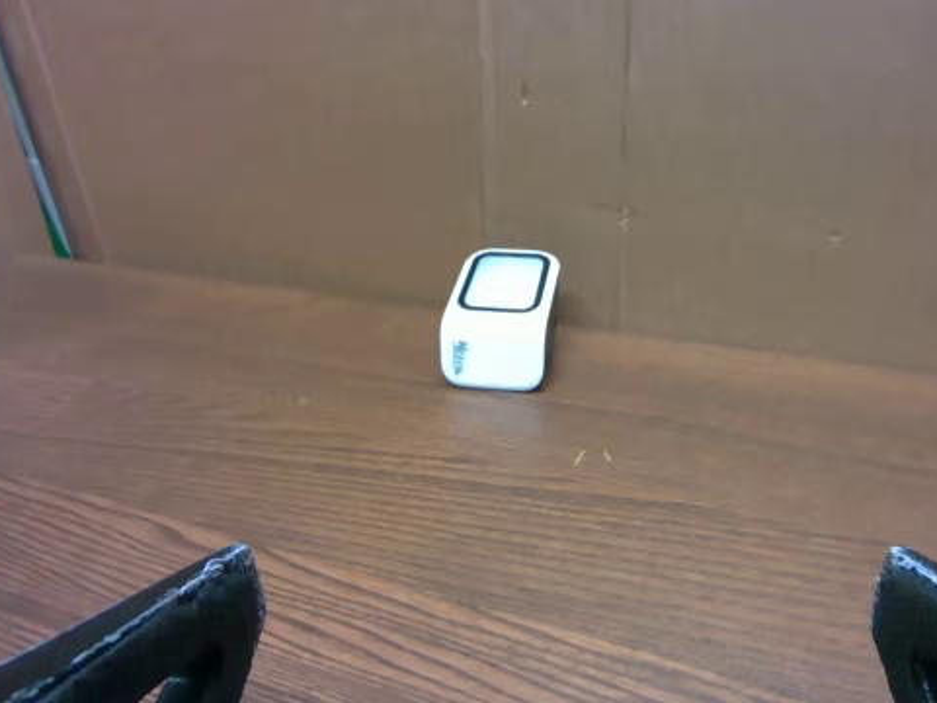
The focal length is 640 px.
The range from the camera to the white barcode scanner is 52.6 cm.
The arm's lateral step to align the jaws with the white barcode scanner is 5.7 cm to the left.
